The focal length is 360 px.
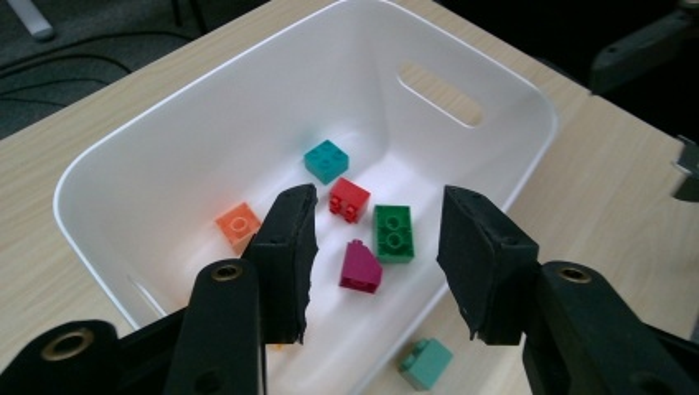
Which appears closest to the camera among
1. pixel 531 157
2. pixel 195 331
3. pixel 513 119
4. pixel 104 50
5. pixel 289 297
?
pixel 195 331

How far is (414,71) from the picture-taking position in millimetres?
450

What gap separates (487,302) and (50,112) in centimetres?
147.9

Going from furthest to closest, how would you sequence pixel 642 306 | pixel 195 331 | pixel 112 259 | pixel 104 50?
pixel 104 50, pixel 642 306, pixel 112 259, pixel 195 331

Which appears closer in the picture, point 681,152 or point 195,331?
point 195,331

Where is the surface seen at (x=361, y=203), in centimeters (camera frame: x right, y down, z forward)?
(1.2, 0.6, 30.6)

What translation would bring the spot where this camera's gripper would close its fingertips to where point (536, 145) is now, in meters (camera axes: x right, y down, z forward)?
(0.109, -0.039, 0.112)

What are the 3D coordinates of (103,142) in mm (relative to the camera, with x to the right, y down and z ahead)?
(-129, -29, 186)

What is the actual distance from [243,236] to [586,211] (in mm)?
342

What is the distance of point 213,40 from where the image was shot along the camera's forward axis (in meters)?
0.453

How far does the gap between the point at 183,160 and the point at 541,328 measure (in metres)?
0.234

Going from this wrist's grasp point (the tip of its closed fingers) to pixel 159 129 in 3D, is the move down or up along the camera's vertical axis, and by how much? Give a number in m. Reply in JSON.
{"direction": "up", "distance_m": 0.047}

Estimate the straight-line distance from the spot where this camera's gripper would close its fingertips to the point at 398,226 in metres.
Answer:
0.200

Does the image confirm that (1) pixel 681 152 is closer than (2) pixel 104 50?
Yes

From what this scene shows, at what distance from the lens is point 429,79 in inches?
17.49

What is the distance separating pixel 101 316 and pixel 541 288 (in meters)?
0.325

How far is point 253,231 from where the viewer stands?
294 millimetres

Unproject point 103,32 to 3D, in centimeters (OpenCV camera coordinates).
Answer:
(-92.2, -62.2, 133.4)

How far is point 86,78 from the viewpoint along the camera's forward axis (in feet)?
4.000

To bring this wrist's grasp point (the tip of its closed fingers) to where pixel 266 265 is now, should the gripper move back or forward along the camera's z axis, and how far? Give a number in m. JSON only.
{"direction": "back", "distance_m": 0.041}

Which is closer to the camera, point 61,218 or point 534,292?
point 534,292

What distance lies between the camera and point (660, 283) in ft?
1.098

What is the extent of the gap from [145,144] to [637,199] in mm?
463

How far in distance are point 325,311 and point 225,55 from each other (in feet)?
1.103

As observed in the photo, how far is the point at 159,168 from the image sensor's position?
0.746 feet

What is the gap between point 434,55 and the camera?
0.889 feet

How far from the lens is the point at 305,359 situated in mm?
273
